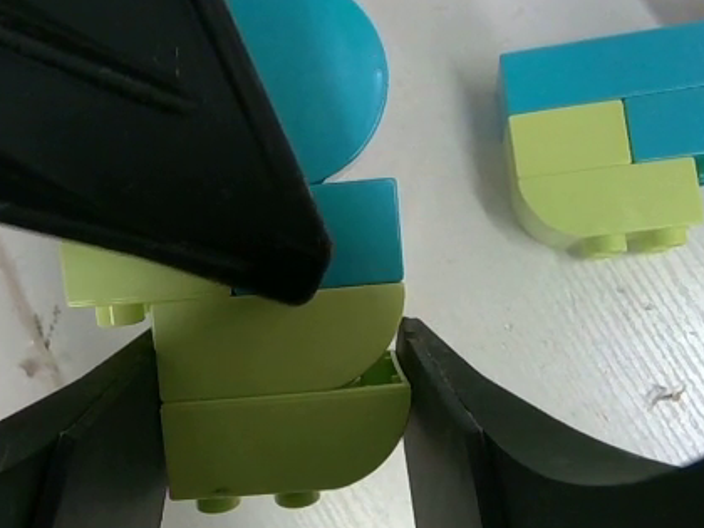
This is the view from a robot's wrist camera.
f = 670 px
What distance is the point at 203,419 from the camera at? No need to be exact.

12cm.

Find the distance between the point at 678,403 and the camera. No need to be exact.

21cm.

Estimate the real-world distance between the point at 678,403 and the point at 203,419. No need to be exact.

16cm.

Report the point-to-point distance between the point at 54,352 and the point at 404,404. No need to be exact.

17cm.

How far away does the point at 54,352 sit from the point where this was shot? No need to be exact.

25cm.

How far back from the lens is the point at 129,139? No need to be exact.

9cm.

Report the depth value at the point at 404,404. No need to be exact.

12cm.

